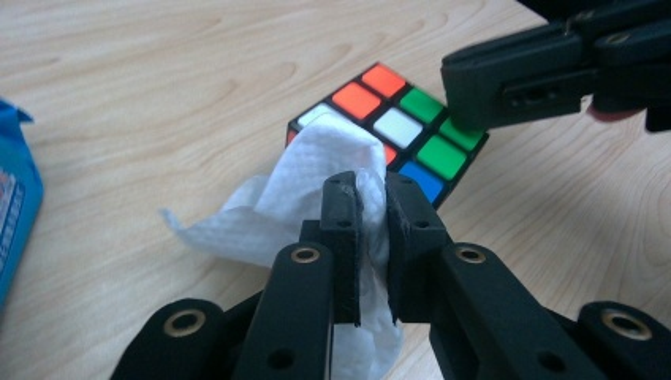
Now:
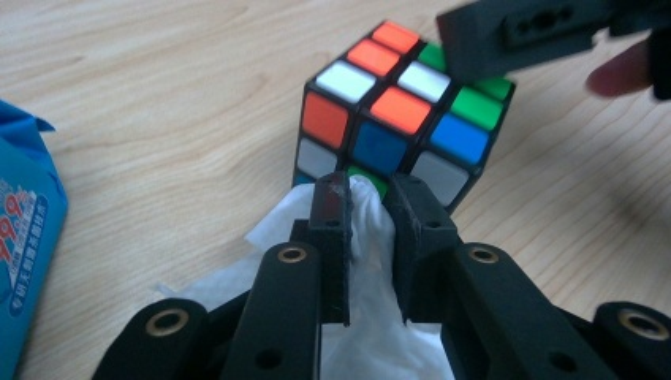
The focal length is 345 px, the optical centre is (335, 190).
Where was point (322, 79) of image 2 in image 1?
moved
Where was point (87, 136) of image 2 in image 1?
[63, 131]
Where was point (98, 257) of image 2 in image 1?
[73, 240]
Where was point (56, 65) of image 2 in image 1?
[32, 65]
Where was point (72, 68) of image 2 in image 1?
[48, 68]
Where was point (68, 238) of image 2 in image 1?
[44, 222]
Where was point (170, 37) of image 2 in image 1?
[145, 43]
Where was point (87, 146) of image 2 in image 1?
[63, 140]
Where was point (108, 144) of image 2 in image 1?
[84, 139]
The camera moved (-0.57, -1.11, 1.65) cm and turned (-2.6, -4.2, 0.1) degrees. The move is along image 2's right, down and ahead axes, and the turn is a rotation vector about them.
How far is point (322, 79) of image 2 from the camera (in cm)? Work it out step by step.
Match in image 1: it moved, so can't triangulate
Estimated depth ≈ 10.4 cm
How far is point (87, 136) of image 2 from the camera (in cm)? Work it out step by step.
Match in image 1: (63, 131)
Lens distortion: small
Without the rotation = (63, 131) rotated by (2.6, 4.2, -0.1) degrees = (100, 119)
Shift in y = 119 - 136 = -17 px
Pixels from centre = 119 - 190 = -71 px
Depth = (focal length * move down - pixels from centre * move ahead) / shift = (345 * (-1.11) - (-71) * 1.65) / (-17) = (-382.95 - (-117.15)) / (-17) = -265.8 / (-17) = 15.6 cm
